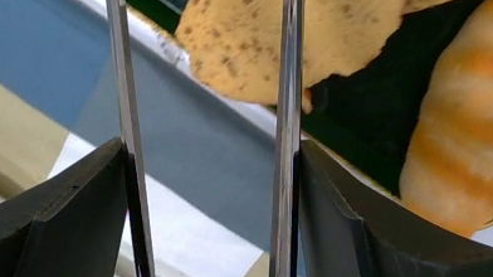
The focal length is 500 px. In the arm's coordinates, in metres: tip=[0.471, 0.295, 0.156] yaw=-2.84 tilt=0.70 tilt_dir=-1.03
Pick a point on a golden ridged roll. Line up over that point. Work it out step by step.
Golden ridged roll: at (484, 115)
Where the gripper would land: (259, 88)
Error right in the picture: about 0.102 m
Error up in the picture: about -0.008 m
Picture right, in the arm's axes = (cos(yaw), sin(yaw)) = (cos(-2.84), sin(-2.84)) = (-0.955, -0.297)
Picture up, in the arm's axes = (-sin(yaw), cos(yaw)) = (0.297, -0.955)
Move = error right * picture right + error up * picture up = 0.102 * (-0.955, -0.297) + (-0.008) * (0.297, -0.955) = (-0.100, -0.023) m
New position = tip + move = (0.471, 0.295) + (-0.100, -0.023) = (0.371, 0.272) m
Distance to move = sqrt((-0.100)^2 + (-0.023)^2) = 0.103 m
Lined up to begin with (within 0.02 m)? 0.103 >= 0.02, so no
